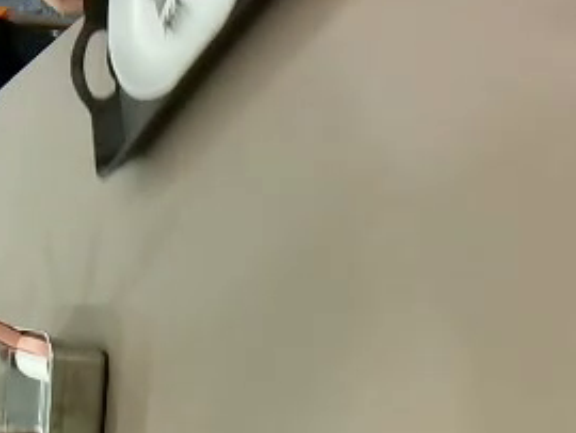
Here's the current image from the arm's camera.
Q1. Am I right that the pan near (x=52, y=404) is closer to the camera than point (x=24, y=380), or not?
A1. yes

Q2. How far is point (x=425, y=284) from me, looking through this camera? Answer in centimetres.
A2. 36.9 centimetres

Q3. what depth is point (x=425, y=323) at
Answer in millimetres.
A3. 365 millimetres

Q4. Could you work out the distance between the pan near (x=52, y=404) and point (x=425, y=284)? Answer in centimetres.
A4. 36.5 centimetres

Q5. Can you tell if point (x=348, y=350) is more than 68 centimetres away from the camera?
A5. no

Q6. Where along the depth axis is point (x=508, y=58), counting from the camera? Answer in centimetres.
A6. 34.5 centimetres

